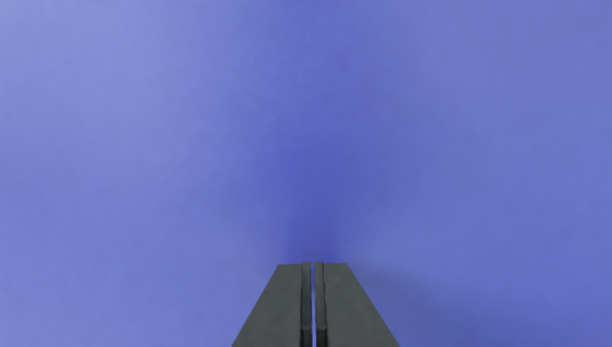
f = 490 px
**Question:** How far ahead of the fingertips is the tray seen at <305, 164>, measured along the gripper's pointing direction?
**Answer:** 0.006 m.

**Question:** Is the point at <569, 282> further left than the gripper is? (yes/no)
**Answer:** No.

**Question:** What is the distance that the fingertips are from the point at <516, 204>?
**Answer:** 0.050 m.

